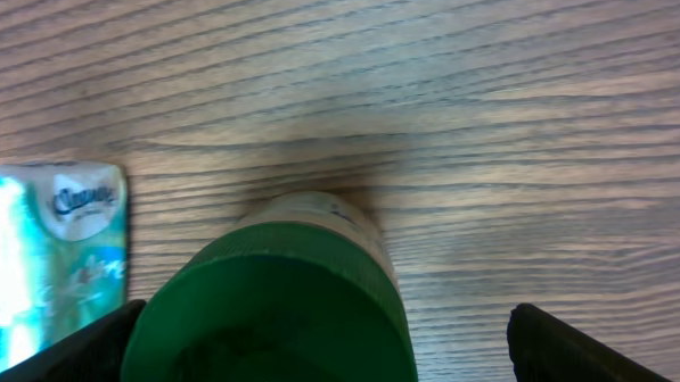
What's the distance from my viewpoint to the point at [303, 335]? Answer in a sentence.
It's 2.7 inches away.
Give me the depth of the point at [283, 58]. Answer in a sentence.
I'd estimate 6.0 inches.
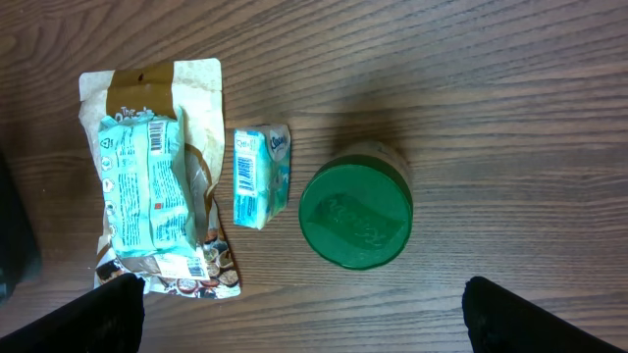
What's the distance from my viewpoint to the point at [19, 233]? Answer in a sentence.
It's 14.9 inches away.
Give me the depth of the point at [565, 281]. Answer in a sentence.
I'd estimate 9.3 inches.
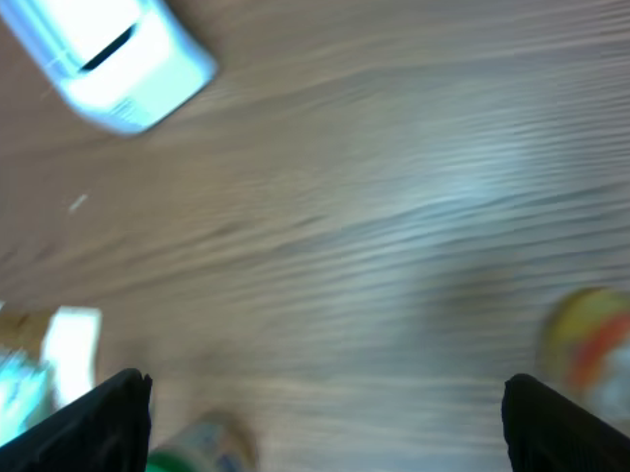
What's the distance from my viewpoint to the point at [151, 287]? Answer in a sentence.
It's 14.5 inches away.
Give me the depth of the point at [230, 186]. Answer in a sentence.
I'd estimate 13.6 inches.
